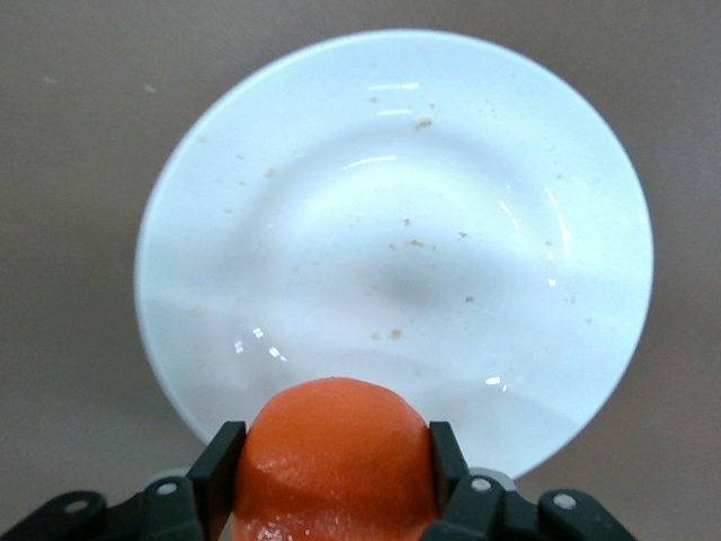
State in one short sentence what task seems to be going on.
The gripper seems to be moving a round orange object to or from a plate.
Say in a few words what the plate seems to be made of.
Glossy ceramic or porcelain
From the camera's viewpoint, is point (284, 130) closer in than point (687, 183)?
yes
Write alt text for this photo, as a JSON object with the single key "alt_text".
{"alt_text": "A black gripper holds a round orange object near a white plate with crumbs on a brownish-grey surface."}
Is point (666, 244) more remote from the camera than point (389, 159)?
yes
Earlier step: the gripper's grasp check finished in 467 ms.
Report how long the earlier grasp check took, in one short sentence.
The grasp check took 467 ms.
Is the plate seen at (393, 215) less than 40 cm out from the lens?
yes
